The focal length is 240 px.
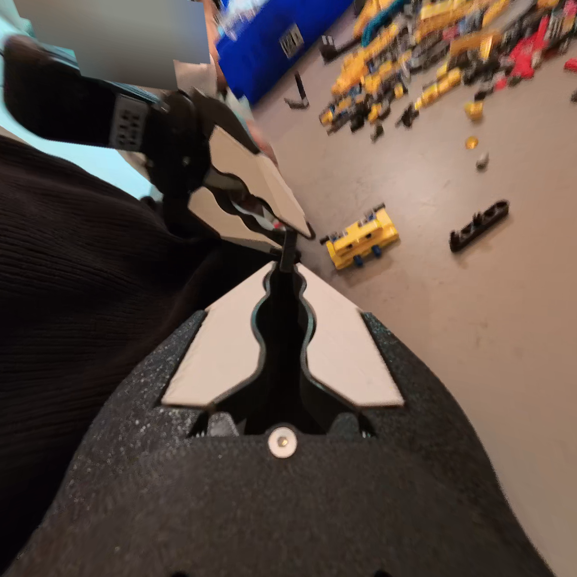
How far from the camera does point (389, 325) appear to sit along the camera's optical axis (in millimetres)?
169

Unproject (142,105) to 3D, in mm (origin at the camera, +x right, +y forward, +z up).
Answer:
(-107, 177, 134)

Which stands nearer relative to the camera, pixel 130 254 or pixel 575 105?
pixel 575 105

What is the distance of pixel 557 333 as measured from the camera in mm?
119

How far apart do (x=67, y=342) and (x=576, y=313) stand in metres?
0.31

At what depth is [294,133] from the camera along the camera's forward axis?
38.5cm

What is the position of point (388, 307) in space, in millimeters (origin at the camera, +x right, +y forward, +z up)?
(72, 175, -14)

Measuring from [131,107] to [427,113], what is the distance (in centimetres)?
25.6

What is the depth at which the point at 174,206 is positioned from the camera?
0.21 metres

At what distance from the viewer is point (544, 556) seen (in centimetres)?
9.4

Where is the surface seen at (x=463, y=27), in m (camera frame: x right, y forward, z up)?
(0.174, 0.241, 0.260)

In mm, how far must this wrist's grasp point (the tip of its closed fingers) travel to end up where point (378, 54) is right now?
354

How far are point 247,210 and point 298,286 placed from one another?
14.5 cm

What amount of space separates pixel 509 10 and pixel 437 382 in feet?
1.17

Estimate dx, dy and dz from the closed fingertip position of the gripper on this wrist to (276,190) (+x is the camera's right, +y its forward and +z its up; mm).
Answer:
(-8, 11, 52)

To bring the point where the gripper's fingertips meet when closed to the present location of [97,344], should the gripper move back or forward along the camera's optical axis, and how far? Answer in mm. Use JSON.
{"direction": "forward", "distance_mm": 35}

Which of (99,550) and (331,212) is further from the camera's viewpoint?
(331,212)

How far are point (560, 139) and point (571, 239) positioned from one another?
0.08 m

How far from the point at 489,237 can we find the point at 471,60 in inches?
7.43

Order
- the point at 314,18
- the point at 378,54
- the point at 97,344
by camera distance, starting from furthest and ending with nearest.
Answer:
the point at 314,18 → the point at 378,54 → the point at 97,344

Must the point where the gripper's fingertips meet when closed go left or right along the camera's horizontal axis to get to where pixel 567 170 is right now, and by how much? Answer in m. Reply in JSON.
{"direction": "right", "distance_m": 0.168}

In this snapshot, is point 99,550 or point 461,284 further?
point 461,284

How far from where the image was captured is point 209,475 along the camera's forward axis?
0.154 feet

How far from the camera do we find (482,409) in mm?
123

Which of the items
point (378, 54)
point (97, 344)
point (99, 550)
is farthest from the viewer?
point (378, 54)

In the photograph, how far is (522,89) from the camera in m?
0.18

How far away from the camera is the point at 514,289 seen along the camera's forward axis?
13.6 centimetres
